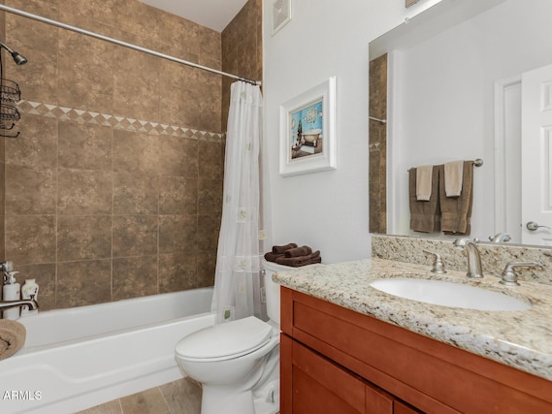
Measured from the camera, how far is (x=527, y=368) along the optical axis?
0.42 meters

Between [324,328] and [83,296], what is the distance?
6.97ft

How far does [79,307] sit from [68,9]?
219 centimetres

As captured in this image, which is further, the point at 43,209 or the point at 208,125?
the point at 208,125

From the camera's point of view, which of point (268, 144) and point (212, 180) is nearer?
point (268, 144)

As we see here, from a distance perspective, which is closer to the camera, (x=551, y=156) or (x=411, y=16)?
(x=551, y=156)

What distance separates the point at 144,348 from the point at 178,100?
2.00m

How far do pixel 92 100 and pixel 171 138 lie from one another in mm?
613

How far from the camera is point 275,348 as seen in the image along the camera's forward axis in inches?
62.7

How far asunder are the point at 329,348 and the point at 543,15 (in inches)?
46.0

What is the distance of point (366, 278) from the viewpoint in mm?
928

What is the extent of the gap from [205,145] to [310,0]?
1.50 meters

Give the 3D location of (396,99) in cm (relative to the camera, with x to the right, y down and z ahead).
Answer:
(53, -47, 125)

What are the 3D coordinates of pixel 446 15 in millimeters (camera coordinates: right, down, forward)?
(650, -726, 1073)

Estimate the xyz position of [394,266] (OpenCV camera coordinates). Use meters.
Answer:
(0.47, 0.23, 1.12)

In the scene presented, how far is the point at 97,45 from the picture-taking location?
223cm

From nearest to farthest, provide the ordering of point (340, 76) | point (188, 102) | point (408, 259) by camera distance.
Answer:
point (408, 259), point (340, 76), point (188, 102)

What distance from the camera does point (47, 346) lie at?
1.49 m

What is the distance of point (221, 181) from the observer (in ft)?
9.23

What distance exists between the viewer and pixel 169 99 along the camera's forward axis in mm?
2539

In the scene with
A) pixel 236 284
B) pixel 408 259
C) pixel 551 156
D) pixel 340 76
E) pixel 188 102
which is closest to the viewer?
pixel 551 156

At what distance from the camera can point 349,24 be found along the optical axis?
4.80ft

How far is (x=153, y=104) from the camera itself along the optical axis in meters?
2.46
